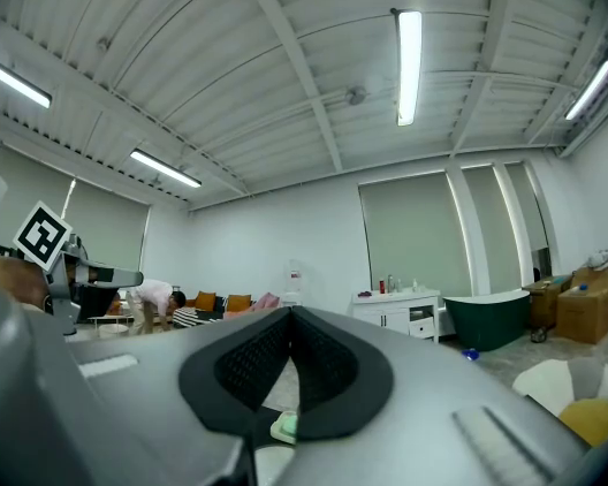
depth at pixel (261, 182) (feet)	9.8
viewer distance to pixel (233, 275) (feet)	9.8
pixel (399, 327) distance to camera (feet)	5.5
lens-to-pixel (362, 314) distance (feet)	6.1
